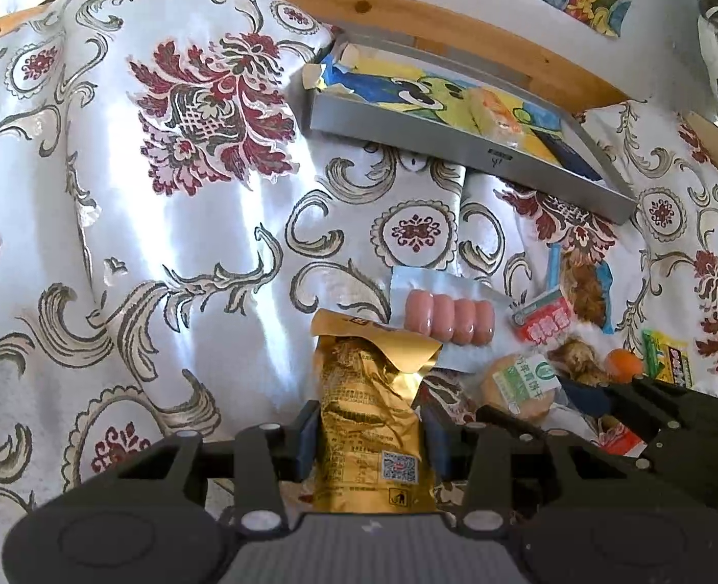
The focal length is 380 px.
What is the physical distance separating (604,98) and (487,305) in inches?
20.81

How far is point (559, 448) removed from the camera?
0.079 m

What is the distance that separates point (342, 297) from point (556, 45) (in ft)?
1.985

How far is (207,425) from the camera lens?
0.485ft

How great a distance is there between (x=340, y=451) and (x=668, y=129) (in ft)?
1.960

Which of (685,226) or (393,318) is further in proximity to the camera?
(685,226)

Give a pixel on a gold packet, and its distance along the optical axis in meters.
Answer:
[370, 419], 0.135 meters

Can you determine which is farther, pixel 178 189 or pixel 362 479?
pixel 178 189

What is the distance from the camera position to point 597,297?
0.295m

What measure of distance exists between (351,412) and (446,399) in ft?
0.362

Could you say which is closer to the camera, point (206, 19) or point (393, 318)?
point (393, 318)

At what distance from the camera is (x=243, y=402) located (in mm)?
174

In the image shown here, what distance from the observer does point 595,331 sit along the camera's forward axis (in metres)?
0.302

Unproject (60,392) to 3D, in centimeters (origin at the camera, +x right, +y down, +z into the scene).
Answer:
(-15.5, 4.8, 14.5)

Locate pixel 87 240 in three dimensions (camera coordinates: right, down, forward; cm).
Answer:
(-14.1, -2.9, 16.0)

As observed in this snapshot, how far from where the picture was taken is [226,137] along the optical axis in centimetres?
26.0

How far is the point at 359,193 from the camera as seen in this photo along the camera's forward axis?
31.5cm

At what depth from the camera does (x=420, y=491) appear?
0.384 ft
